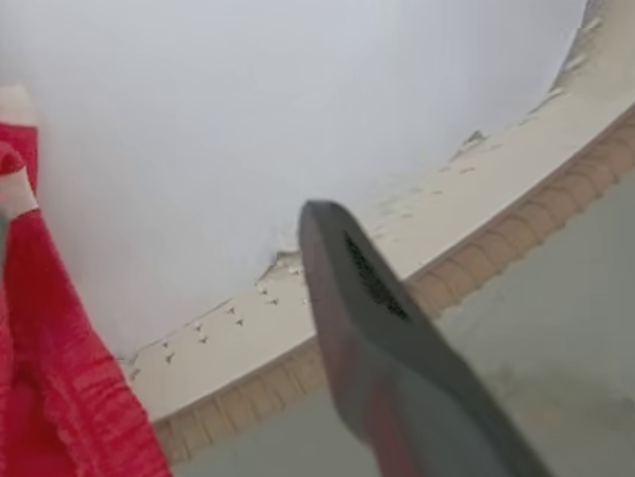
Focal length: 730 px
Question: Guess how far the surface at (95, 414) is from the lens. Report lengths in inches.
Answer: 7.0 in.

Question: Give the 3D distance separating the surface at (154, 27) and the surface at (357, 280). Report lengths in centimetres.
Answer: 20.5 cm.

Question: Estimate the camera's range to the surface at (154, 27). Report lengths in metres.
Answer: 0.267 m.

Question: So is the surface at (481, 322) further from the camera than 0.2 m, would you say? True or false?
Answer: True.

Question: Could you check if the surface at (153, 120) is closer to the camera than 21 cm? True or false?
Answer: False.

